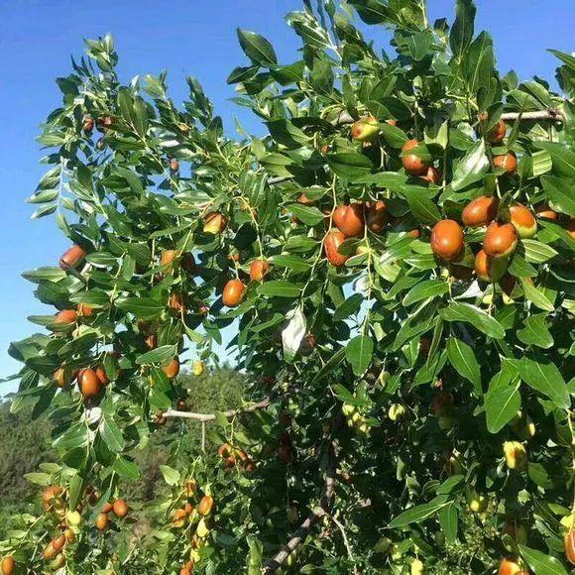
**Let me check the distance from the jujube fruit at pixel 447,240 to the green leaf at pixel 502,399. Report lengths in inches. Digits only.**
5

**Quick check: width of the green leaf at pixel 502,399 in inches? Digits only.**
1

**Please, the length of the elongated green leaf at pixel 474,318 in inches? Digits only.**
2

